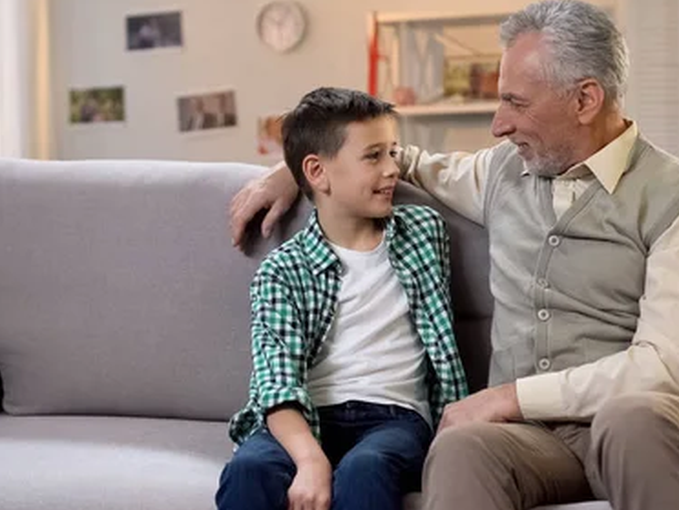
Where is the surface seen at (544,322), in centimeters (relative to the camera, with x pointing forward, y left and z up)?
(205, -30, -10)

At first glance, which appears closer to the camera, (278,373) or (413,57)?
(278,373)

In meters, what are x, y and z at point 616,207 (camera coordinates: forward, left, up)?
(2.03, -0.40, 0.07)

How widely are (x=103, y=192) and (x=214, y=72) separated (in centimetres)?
304

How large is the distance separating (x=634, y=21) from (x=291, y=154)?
296 centimetres

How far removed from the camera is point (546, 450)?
1886mm

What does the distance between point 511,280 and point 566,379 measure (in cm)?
23

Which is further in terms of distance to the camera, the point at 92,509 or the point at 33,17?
the point at 33,17

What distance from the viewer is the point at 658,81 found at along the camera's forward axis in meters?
4.92

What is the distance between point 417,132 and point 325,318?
319cm

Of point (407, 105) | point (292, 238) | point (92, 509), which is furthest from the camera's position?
point (407, 105)

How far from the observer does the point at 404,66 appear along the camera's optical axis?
17.1 ft

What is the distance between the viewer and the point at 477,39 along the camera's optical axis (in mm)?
5196

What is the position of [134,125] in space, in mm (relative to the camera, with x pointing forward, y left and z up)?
(5604, 827, 522)

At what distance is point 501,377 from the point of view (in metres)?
2.10

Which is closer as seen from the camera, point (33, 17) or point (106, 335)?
point (106, 335)

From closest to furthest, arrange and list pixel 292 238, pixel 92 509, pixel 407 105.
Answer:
pixel 92 509, pixel 292 238, pixel 407 105

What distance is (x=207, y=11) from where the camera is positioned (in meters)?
5.51

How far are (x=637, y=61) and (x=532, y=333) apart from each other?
307 centimetres

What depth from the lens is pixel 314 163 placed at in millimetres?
2231

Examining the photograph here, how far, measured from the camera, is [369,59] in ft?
17.3

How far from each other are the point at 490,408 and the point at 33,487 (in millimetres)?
657

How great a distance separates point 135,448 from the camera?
2192mm
